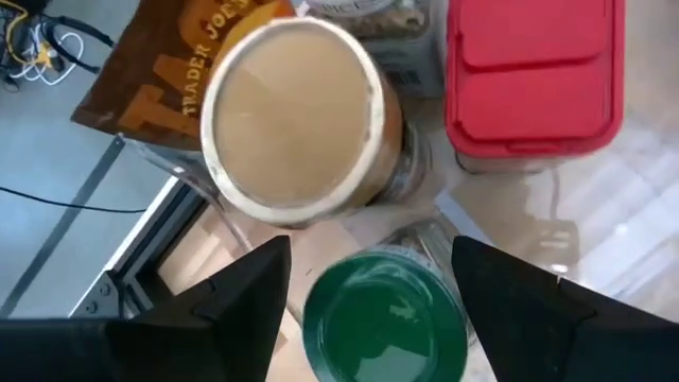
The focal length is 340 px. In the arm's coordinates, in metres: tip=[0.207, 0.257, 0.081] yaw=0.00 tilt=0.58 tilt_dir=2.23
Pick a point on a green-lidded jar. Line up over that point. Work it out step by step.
Green-lidded jar: pixel (384, 317)
Going straight down, the gripper lands at: (374, 253)
Gap right in the picture ≈ 0.008 m
Gap up in the picture ≈ -0.015 m
Picture right, in the arm's axes = (cos(yaw), sin(yaw)) = (cos(0.00), sin(0.00)) = (1.000, 0.000)
Picture up, in the arm's axes = (-sin(yaw), cos(yaw)) = (0.000, 1.000)
Move = gap right * picture right + gap up * picture up = 0.008 * (1.000, 0.000) + (-0.015) * (0.000, 1.000) = (0.008, -0.015) m
Target = tip + move = (0.207, 0.257) + (0.008, -0.015) = (0.215, 0.242) m
Length of the move = sqrt(0.008^2 + (-0.015)^2) = 0.017 m
Lined up to begin with (within 0.02 m)? 0.017 < 0.02, so yes
